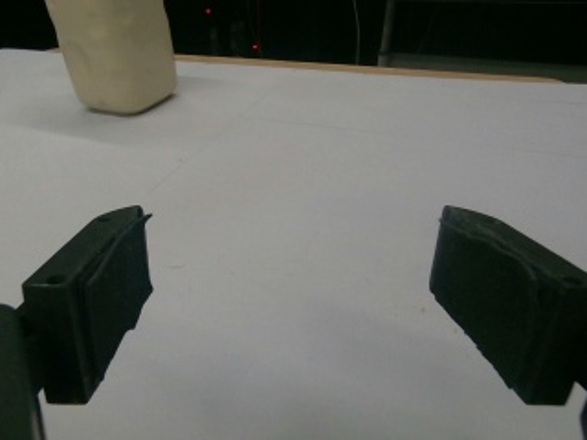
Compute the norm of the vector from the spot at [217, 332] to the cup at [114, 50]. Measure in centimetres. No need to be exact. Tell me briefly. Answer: Measured in 3D, the distance from the spot at [217, 332] to the cup at [114, 50] is 27 cm.
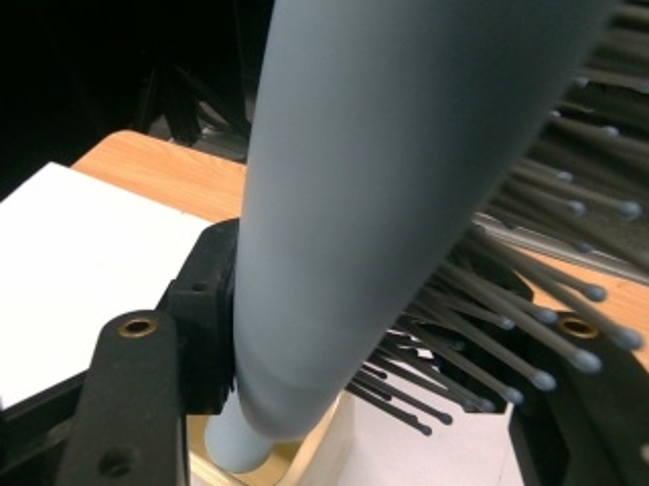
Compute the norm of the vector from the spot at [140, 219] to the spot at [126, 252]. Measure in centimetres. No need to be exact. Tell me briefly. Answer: Measured in 3D, the distance from the spot at [140, 219] to the spot at [126, 252] is 4 cm.
